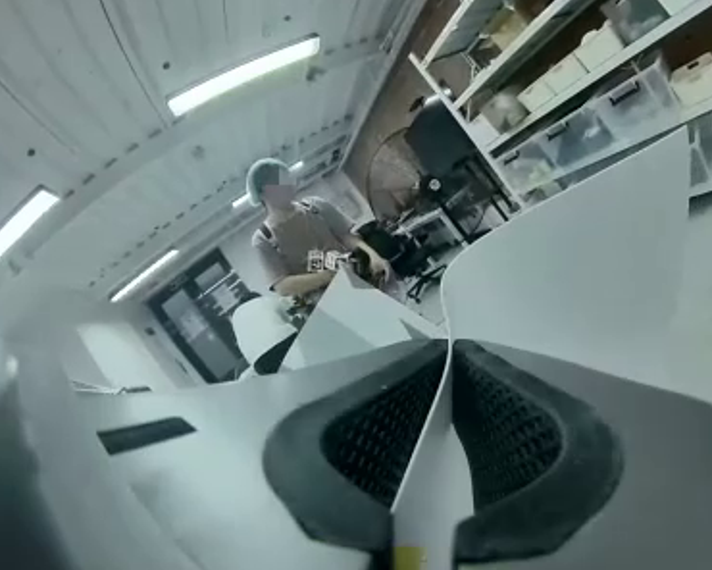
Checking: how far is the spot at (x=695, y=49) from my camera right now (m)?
0.54 metres
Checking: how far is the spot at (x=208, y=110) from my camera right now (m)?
2.46 metres
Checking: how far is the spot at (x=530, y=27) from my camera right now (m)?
0.99 metres
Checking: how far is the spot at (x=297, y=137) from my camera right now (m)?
4.43 metres
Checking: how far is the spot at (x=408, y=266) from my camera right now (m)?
3.63 metres
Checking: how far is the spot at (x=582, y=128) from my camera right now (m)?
1.13 metres
